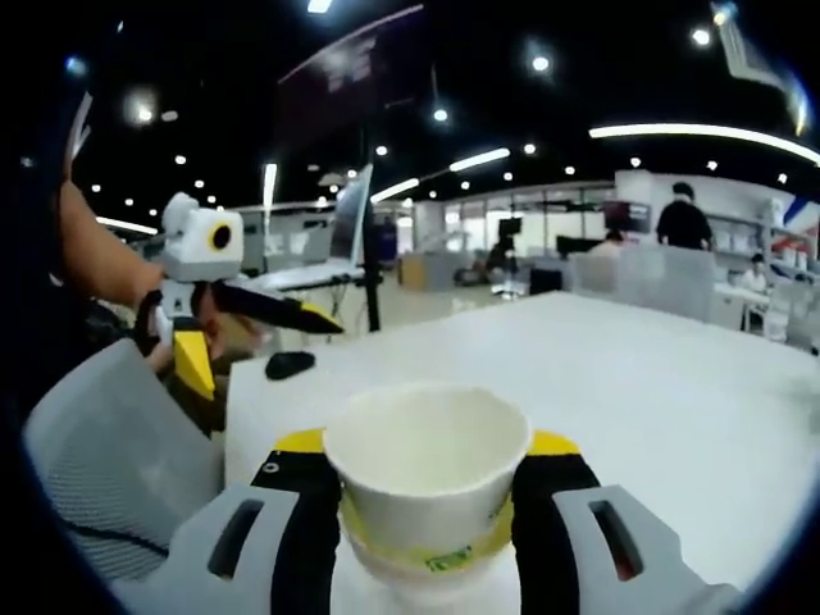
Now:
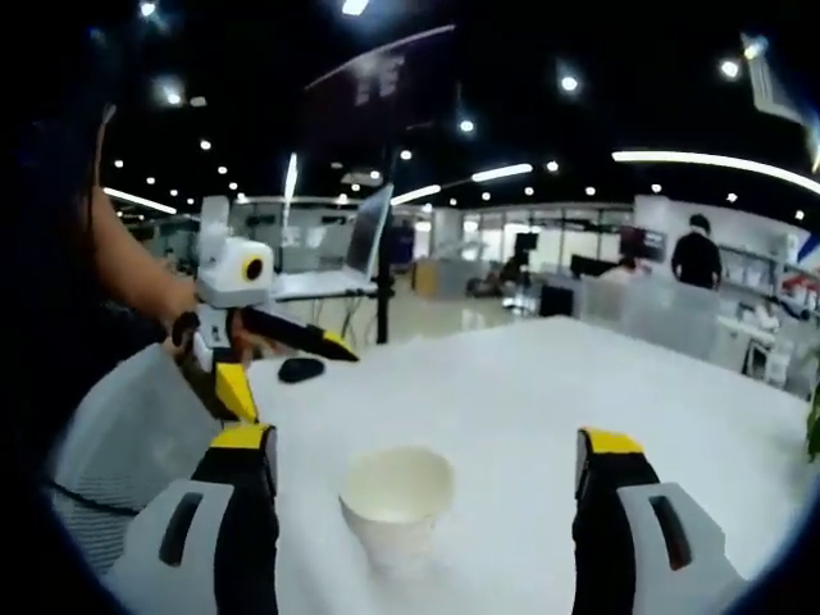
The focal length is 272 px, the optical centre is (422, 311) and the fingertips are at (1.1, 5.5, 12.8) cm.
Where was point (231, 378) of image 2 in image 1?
[189, 348]
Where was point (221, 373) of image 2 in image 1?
[178, 343]
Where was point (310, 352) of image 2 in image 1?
[289, 329]
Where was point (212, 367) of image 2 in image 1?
[171, 340]
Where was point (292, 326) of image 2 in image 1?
[267, 299]
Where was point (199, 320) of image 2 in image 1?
[162, 295]
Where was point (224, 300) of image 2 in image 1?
[191, 273]
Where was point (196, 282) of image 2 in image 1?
[161, 260]
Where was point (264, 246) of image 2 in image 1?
[233, 215]
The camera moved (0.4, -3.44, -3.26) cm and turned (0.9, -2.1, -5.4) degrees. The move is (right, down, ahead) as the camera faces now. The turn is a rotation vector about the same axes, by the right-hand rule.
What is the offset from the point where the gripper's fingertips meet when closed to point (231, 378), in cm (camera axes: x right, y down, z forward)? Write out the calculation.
In image 1: (189, 348)
Lens distortion: too large to triangulate
Depth by eye ≈ 14.9 cm
Right of the camera ≈ -13.2 cm
Down from the camera ≈ 4.7 cm
From the fingertips = (right, down, depth) - fingertips = (-13.2, 4.7, 14.9) - (1.1, 5.5, 12.8) = (-14.3, -0.8, 2.1) cm
Between the fingers? no
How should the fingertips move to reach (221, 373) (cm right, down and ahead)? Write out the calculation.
In image 1: (178, 343)
Lens distortion: too large to triangulate
Depth by eye ≈ 14.8 cm
Right of the camera ≈ -14.1 cm
Down from the camera ≈ 4.4 cm
From the fingertips = (right, down, depth) - fingertips = (-14.1, 4.4, 14.8) - (1.1, 5.5, 12.8) = (-15.2, -1.1, 2.0) cm
Between the fingers? no
